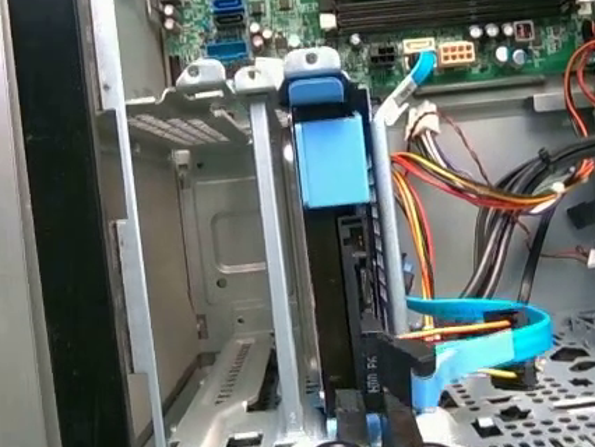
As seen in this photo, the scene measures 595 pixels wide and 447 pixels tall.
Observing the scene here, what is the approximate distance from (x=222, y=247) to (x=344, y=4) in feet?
0.508

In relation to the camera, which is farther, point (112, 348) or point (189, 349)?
point (189, 349)

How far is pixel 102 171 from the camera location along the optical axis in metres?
0.159

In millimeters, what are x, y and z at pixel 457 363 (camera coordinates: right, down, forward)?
(38, 33, 130)

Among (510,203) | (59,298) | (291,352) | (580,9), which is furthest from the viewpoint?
(580,9)

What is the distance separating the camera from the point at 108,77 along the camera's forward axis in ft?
0.529

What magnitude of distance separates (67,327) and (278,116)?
0.088m

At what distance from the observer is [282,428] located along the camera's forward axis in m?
0.182

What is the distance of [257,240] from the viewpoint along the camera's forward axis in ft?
1.080

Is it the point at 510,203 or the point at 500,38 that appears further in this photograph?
the point at 500,38

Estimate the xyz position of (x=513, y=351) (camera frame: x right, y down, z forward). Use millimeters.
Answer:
(55, 33, 139)

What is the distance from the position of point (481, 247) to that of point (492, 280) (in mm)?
17

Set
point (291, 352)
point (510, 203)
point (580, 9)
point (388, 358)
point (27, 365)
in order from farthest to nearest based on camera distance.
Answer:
point (27, 365) → point (580, 9) → point (510, 203) → point (291, 352) → point (388, 358)

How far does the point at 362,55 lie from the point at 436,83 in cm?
4.6

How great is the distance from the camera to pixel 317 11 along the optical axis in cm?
30.5

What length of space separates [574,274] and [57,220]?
0.945 ft

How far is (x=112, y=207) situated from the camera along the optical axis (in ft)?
0.531

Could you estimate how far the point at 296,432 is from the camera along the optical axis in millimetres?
178

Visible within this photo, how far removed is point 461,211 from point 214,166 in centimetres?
14.8

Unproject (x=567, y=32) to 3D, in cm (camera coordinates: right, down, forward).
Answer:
(15.4, -10.9, 30.0)

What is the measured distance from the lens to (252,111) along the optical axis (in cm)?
17.3

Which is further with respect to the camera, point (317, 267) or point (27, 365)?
point (27, 365)

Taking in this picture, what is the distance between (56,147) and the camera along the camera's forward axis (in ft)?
0.511
